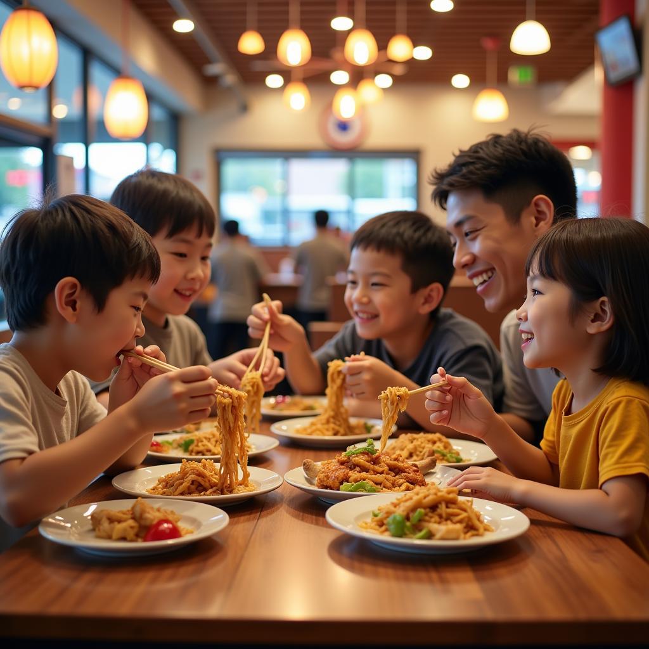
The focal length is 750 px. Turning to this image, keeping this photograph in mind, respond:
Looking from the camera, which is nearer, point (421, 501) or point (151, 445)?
point (421, 501)

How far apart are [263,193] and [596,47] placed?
5105mm

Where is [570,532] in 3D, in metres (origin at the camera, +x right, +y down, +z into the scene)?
(0.41, 0.35, 1.26)

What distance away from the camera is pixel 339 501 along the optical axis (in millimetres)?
1386

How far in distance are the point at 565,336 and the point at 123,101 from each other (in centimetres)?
502

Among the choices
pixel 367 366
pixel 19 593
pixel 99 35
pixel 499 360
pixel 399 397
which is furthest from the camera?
pixel 99 35

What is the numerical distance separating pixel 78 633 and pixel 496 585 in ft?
1.78

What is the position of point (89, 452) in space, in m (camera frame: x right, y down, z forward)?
(-0.39, 0.21, 1.24)

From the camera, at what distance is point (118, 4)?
701 centimetres

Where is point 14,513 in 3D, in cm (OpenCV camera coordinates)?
(-49, 30, 119)

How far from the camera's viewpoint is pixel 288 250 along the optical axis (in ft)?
37.9

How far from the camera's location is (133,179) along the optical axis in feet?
7.68

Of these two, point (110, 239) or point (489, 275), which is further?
point (489, 275)

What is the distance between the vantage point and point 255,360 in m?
2.16

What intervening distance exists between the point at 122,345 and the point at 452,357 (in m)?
1.12

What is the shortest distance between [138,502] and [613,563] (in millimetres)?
726

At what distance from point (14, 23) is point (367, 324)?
3.04 m

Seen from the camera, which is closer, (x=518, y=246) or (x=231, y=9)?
(x=518, y=246)

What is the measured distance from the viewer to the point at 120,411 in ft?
4.17

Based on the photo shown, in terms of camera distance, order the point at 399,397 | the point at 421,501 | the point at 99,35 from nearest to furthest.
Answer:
the point at 421,501 < the point at 399,397 < the point at 99,35

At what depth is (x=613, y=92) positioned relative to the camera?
6.34m

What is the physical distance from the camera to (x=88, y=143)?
719 centimetres

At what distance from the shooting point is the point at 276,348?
257cm
